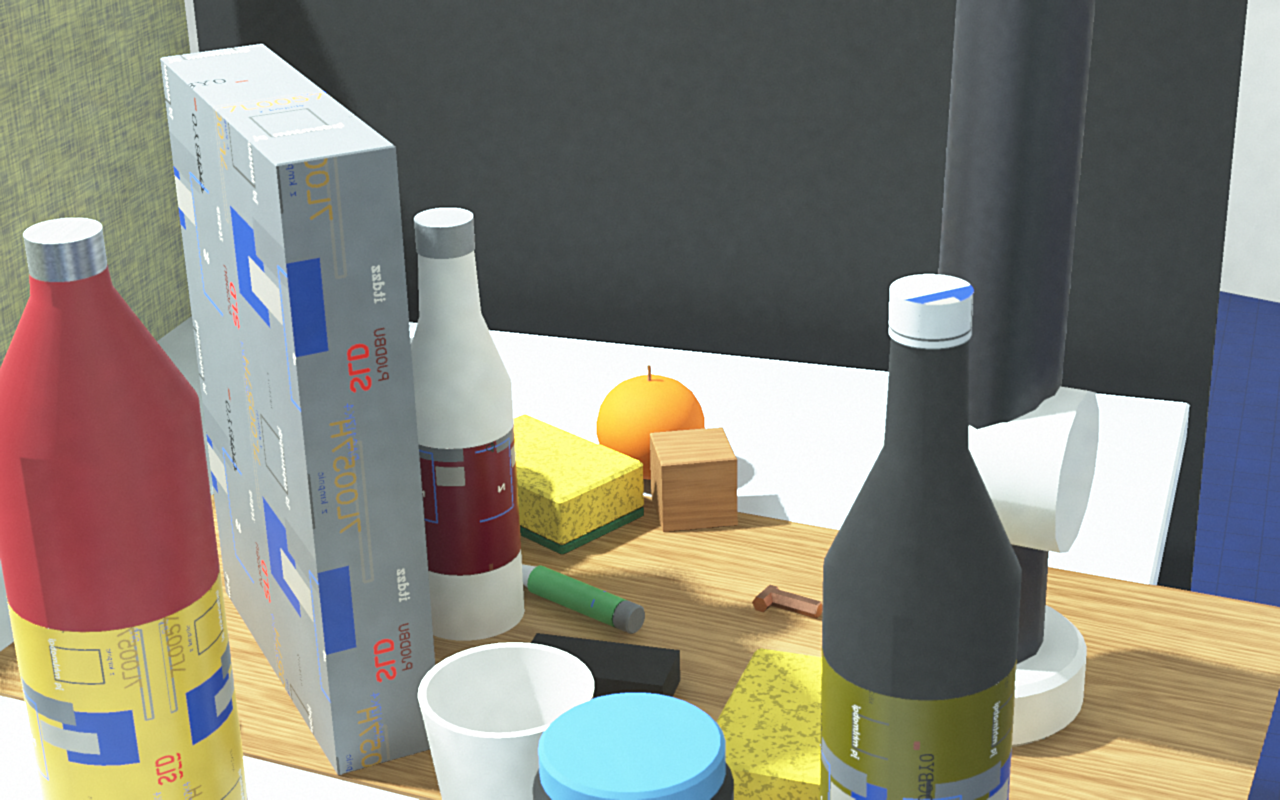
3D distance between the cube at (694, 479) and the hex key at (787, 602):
4.5 in
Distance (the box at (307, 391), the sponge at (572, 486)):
12.1 in
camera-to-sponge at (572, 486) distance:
47.3 in
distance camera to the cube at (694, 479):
47.8 in
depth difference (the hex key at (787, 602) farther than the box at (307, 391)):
8.4 in
